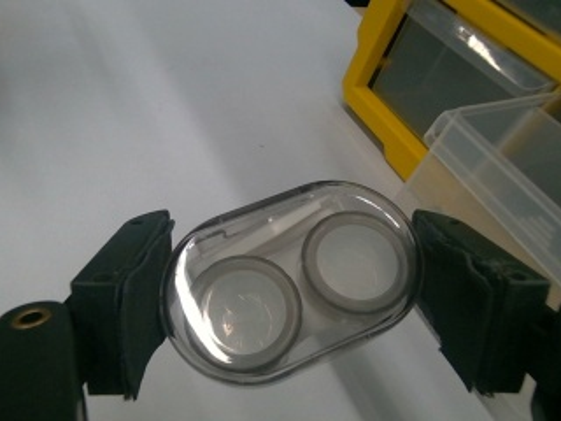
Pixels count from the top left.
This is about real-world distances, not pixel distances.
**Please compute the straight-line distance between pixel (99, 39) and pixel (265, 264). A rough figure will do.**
Just about 31 cm.

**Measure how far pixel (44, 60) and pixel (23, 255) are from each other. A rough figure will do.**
Best guess: 17 cm.

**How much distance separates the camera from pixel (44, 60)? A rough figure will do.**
I'd estimate 27 cm.

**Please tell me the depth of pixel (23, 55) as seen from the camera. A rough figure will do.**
I'd estimate 27 cm.

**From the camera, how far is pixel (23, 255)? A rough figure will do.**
It's 18 cm away.

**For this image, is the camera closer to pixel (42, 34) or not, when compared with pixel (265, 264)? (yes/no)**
No.

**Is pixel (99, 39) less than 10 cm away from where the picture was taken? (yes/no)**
No.

